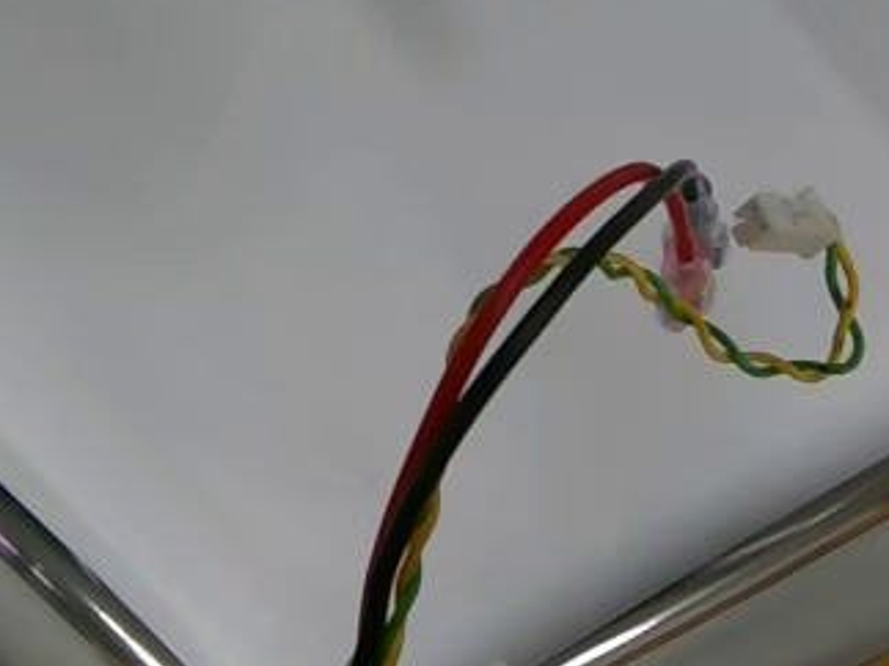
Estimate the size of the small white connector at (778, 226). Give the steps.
Physical size ≈ 1.8 cm
Endpoints: (733, 231), (834, 220)
Size in the image = √((834 − 733)² + (231 − 220)²) = 102 px
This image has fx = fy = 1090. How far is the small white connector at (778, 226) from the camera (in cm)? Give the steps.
Distance from the camera = focal length × physical size / size in the image = 1090 × 1.8 / 102 = 19.2 cm
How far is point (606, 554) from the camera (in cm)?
22.4
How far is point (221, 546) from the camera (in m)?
0.23
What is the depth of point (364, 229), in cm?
20.7
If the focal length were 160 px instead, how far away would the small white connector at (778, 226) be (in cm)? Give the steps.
Distance from the camera = focal length × physical size / size in the image = 160 × 1.8 / 102 = 2.8 cm
